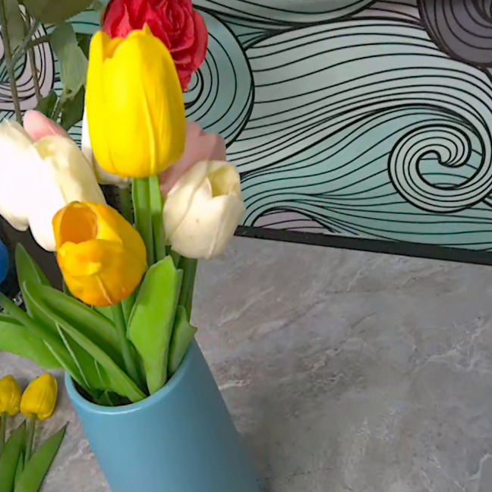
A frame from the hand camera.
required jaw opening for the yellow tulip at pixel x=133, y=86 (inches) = 1.2
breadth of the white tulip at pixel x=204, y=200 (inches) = 1.2
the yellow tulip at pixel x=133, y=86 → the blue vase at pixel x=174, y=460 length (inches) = 7.6
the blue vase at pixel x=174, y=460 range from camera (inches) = 11.2
